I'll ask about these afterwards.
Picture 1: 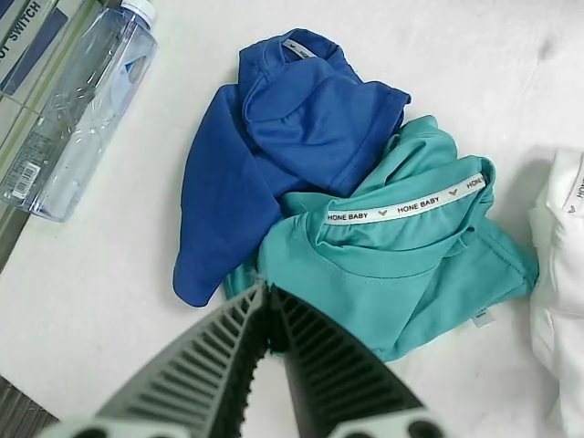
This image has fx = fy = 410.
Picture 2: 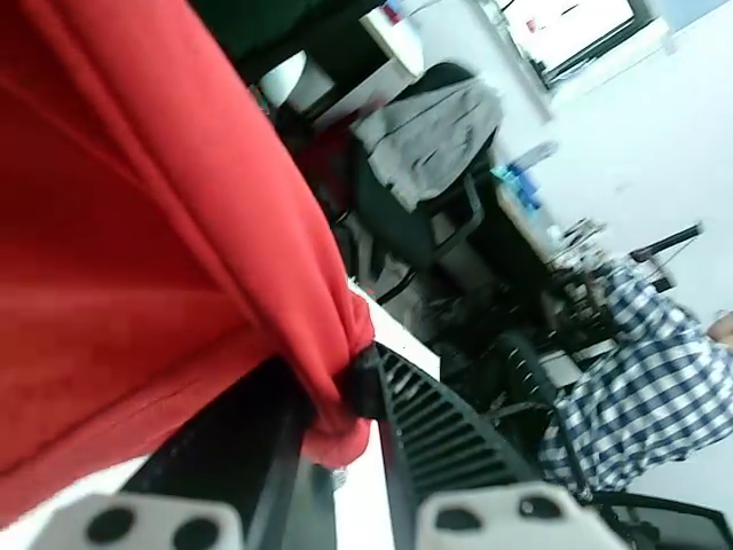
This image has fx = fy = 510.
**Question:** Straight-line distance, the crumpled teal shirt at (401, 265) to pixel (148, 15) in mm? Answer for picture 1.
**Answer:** It's about 343 mm.

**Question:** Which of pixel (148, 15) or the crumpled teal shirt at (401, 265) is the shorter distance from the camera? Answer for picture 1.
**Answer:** The crumpled teal shirt at (401, 265) is closer to the camera.

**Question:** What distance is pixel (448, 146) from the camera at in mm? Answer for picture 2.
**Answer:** 1941 mm.

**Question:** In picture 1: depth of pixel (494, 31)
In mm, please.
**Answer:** I'd estimate 346 mm.

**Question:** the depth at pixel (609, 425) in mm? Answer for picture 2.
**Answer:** Estimated at 1652 mm.

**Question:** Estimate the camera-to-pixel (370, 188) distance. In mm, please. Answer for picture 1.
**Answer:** About 288 mm.

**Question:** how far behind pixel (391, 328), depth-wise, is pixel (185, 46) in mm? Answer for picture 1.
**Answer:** Roughly 147 mm.

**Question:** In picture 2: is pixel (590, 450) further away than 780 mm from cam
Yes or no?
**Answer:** Yes.

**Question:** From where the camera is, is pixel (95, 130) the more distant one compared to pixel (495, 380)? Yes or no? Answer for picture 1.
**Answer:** Yes.

